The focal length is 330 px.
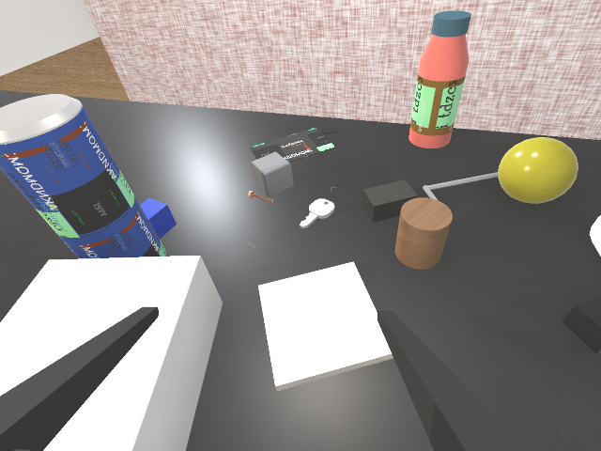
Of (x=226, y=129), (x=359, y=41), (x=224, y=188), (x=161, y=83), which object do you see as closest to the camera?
(x=224, y=188)

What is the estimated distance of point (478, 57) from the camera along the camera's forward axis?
1.968 ft

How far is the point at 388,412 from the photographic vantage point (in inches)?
6.93

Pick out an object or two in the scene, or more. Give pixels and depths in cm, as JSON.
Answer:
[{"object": "cylinder", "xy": [423, 232], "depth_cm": 21.5}, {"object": "tile", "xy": [320, 325], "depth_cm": 20.8}, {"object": "can", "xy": [73, 178], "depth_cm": 18.5}, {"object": "bolt", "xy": [253, 194], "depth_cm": 31.7}, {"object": "key", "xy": [317, 211], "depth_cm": 29.1}, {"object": "cube", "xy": [159, 216], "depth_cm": 28.4}]

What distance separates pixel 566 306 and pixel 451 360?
87 mm

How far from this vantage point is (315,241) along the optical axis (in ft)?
0.888

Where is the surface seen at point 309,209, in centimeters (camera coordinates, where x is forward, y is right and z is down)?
(29.5, 0.8, -1.5)

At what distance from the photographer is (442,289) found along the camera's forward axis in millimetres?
226

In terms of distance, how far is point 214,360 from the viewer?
8.13 inches

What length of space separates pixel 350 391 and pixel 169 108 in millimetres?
473

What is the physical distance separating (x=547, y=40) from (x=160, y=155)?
64.0 cm

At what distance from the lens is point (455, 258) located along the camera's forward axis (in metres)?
0.244

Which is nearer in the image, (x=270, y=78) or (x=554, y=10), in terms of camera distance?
(x=554, y=10)

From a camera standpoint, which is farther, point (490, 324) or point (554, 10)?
point (554, 10)

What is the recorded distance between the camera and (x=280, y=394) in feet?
0.617

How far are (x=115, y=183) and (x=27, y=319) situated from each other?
8.9cm

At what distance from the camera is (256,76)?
31.08 inches

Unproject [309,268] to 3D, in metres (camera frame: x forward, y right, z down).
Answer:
(0.252, 0.007, 0.033)
